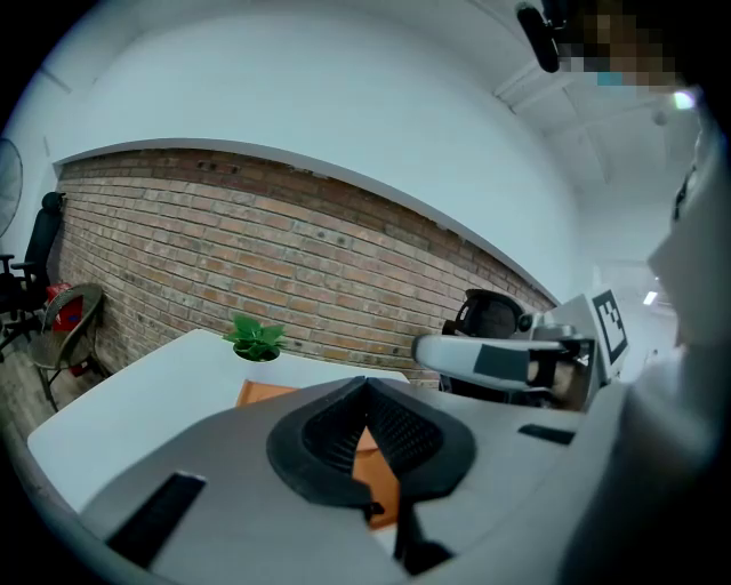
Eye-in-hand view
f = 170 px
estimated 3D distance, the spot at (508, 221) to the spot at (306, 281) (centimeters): 113
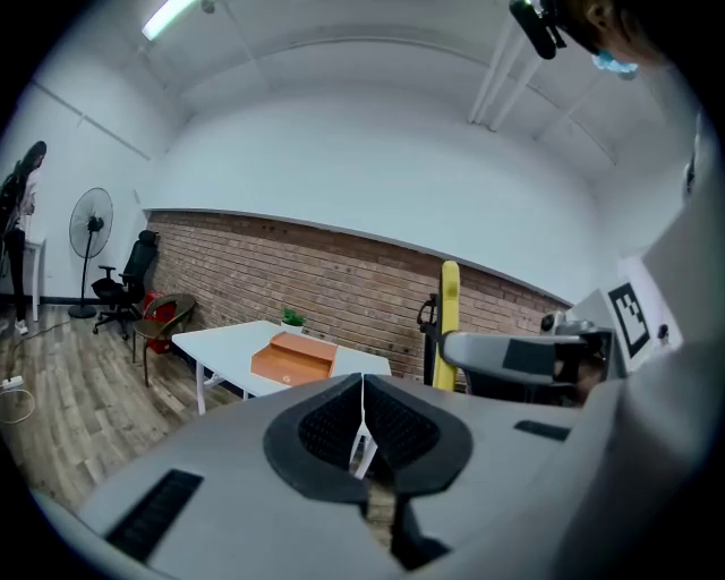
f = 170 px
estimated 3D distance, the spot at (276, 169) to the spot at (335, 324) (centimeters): 123
